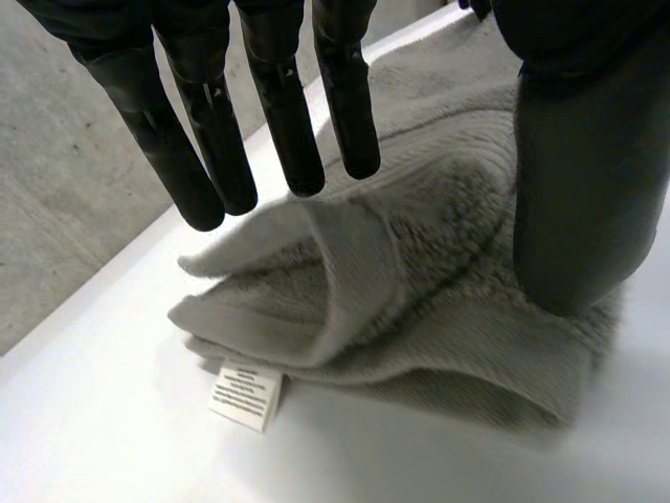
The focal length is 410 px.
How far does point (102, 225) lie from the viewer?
619mm

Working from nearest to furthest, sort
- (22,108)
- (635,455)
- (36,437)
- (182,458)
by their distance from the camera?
(635,455) → (182,458) → (36,437) → (22,108)

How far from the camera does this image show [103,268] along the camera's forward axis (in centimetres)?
60.6

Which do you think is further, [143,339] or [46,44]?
[46,44]

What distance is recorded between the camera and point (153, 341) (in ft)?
1.21

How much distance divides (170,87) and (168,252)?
32.7 cm

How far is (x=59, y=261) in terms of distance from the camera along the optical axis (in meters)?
0.58

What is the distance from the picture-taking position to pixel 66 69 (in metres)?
0.59

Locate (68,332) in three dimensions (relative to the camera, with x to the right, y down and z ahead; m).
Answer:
(-0.311, 0.090, 0.474)

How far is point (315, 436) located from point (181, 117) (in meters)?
0.64

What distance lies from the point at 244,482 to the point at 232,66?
741 mm

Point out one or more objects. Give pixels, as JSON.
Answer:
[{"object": "white label", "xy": [246, 394]}, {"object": "towel", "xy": [419, 272]}]

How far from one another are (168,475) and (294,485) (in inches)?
3.54

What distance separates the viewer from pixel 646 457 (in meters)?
0.16

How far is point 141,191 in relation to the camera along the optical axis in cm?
65.7

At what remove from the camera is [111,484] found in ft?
0.84

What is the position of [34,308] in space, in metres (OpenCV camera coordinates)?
(-0.416, 0.074, 0.561)
